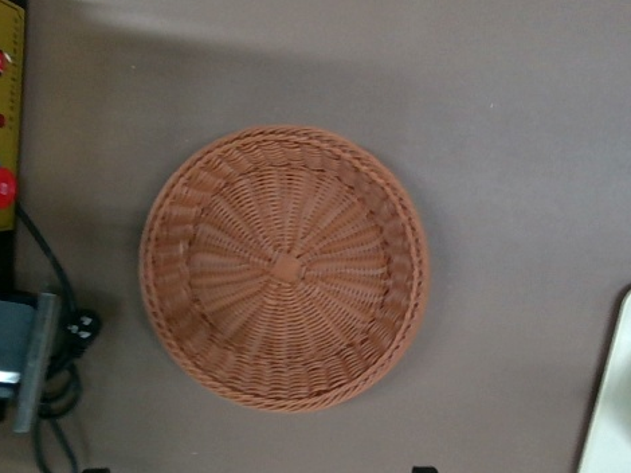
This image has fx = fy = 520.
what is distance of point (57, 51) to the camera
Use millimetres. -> 568
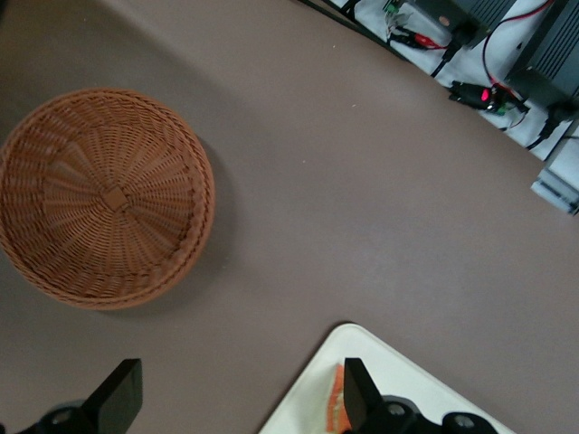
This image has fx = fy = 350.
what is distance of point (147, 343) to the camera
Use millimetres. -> 514
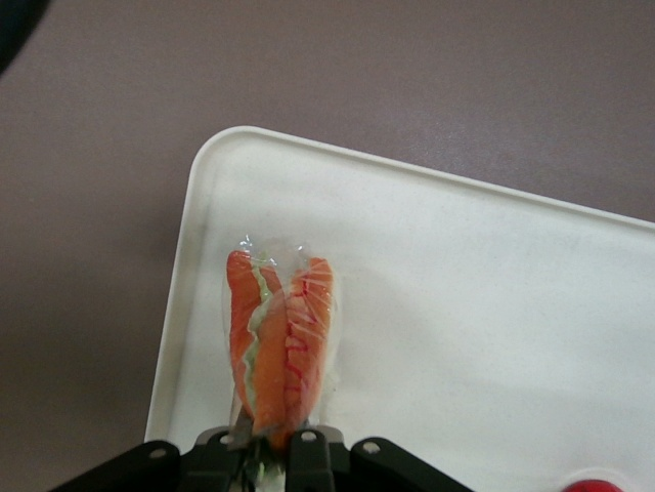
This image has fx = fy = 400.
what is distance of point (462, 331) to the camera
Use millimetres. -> 246
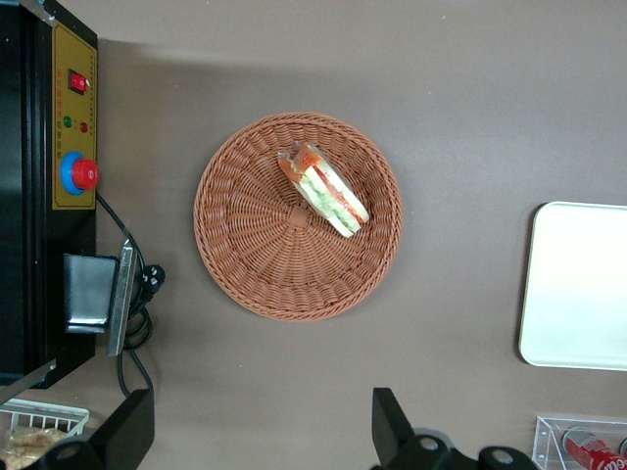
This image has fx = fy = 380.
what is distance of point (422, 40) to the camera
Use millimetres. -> 566
